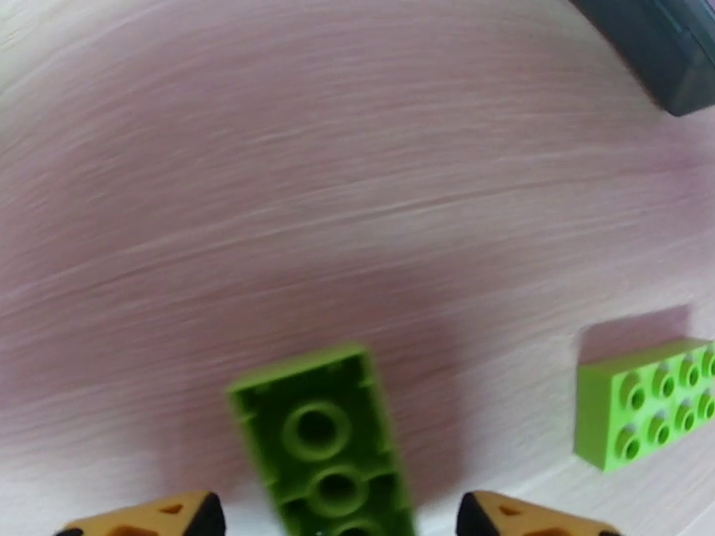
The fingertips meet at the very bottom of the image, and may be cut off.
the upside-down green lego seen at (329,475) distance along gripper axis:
0.006 m
